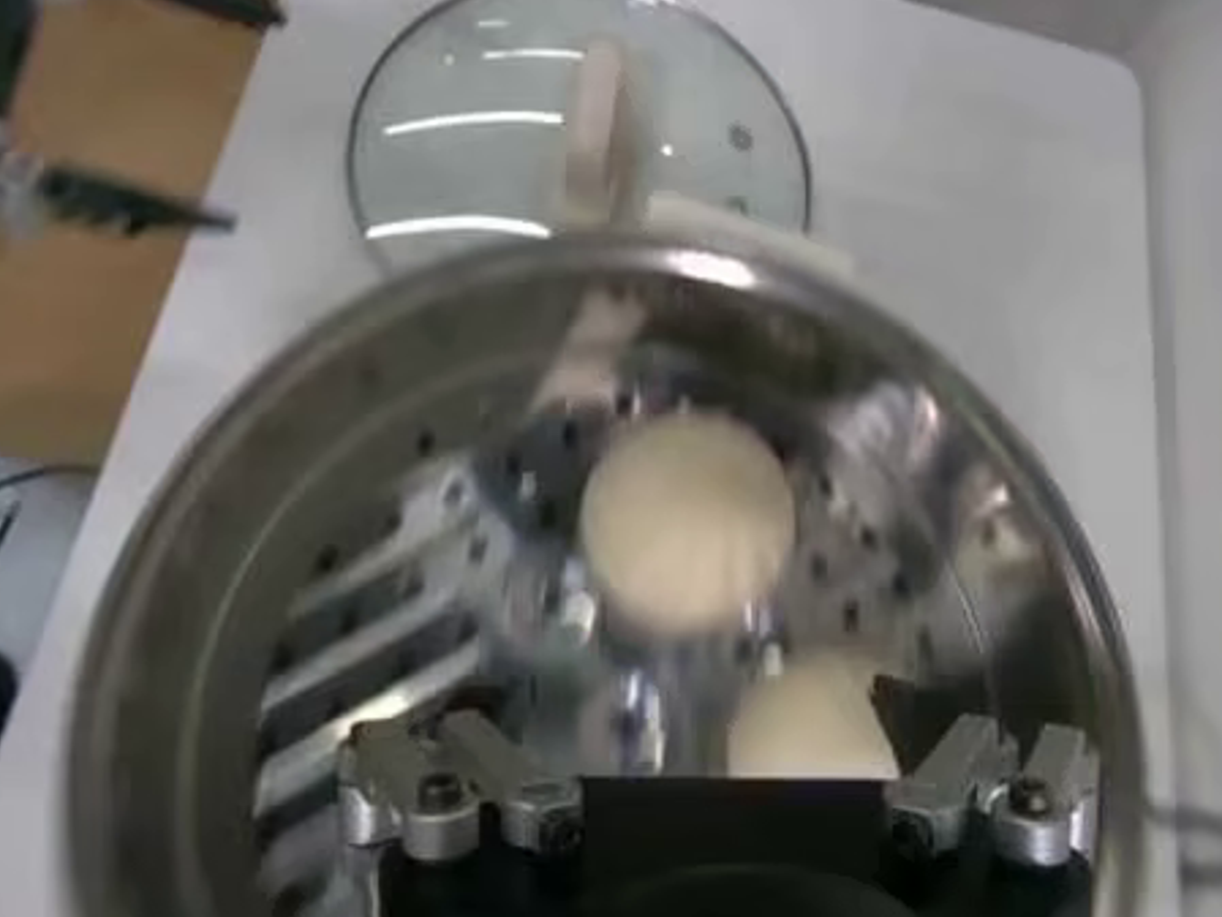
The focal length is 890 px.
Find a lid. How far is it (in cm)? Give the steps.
Location: (455, 153)
Edges: (352, 134), (778, 94)
Span in pixels = sqrt((778 - 352)^2 + (134 - 94)^2) = 428 px
Physical span: about 27.2 cm
Distance from the camera = focal length * physical span / span in pixels = 890 * 27.2 / 428 = 56.6 cm
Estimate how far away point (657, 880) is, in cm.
13.7
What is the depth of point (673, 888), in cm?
13.5
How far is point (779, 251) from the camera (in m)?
0.319
